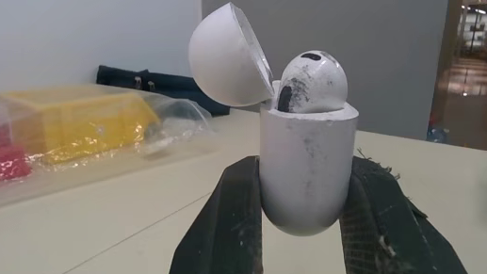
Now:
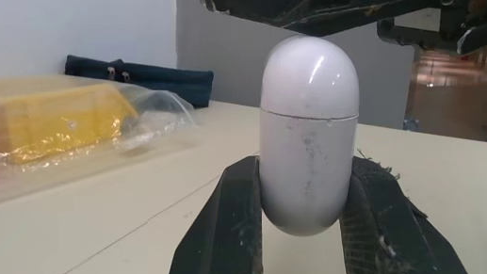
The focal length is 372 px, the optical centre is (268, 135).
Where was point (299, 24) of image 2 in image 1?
moved
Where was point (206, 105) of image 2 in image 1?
[226, 113]
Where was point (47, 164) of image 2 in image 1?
[76, 164]
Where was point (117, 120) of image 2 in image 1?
[139, 126]
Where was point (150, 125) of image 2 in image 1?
[169, 131]
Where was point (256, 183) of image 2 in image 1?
on the gripper
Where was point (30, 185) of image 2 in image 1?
[60, 184]
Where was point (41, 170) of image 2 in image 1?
[71, 170]
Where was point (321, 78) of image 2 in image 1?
moved
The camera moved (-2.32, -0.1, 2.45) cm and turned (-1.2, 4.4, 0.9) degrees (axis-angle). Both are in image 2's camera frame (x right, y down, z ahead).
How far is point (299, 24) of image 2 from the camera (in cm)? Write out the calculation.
In image 1: it moved, so can't triangulate
Depth by eye ≈ 9.5 cm
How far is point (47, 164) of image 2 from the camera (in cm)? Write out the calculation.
In image 1: (76, 164)
Lens distortion: small
Corrected for the turn = (76, 164) rotated by (1.2, -4.4, -0.9) degrees = (39, 161)
Shift in x = 39 - 47 = -8 px, too small to triangulate
Depth by eye ≈ 39.5 cm
